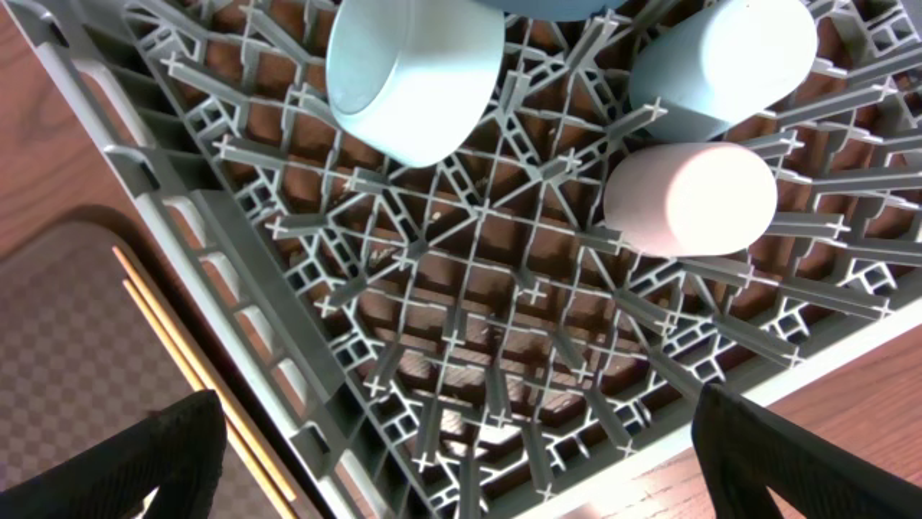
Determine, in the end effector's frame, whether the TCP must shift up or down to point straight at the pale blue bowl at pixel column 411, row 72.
up
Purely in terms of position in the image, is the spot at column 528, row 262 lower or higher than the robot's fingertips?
higher
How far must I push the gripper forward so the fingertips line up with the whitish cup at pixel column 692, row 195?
16 cm
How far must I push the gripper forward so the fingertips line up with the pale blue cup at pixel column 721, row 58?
18 cm
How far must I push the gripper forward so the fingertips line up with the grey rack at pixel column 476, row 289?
24 cm
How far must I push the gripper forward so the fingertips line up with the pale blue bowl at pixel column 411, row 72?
17 cm
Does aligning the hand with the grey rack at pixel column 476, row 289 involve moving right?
yes
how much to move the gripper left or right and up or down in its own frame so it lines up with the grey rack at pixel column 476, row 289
right: 1 cm, then down: 10 cm
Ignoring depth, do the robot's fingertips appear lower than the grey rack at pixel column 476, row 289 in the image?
yes
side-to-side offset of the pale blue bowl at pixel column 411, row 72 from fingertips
left: 2 cm
